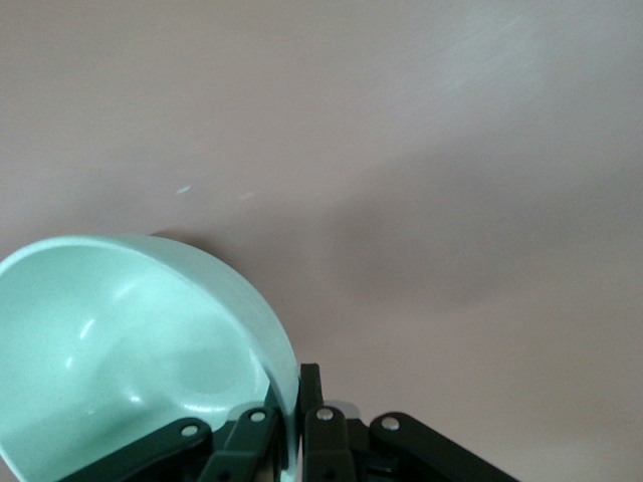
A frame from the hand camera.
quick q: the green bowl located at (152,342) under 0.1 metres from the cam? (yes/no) no
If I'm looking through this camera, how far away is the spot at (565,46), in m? about 0.286 metres
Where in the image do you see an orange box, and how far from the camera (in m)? I don't see any orange box in this image.
